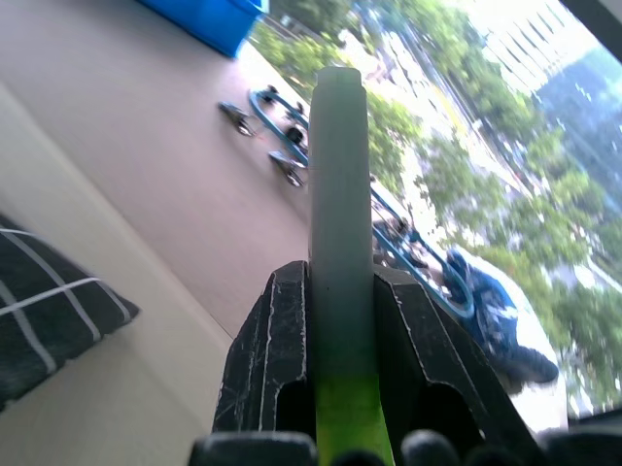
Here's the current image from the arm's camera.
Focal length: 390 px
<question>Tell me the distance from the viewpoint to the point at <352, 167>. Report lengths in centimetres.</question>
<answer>~9.5 cm</answer>
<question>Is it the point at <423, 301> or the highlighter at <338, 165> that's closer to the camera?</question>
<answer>the point at <423, 301></answer>
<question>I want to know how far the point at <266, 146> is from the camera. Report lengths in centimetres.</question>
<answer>~37.7 cm</answer>
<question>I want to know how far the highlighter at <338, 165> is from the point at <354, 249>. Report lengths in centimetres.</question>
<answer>~2.2 cm</answer>
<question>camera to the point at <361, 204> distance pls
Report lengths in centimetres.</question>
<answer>~9.2 cm</answer>
